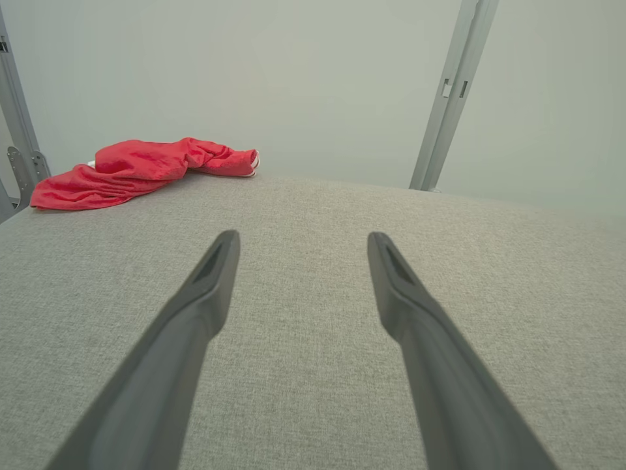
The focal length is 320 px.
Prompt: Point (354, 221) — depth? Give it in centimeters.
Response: 37.1 cm

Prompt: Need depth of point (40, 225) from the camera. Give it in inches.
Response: 12.3 in

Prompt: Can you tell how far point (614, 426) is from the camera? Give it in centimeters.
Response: 20.9 cm

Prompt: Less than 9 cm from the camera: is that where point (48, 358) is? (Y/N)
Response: N

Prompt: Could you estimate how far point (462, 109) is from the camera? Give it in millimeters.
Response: 723 mm

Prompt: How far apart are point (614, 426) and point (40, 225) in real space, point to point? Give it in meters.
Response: 0.516 m

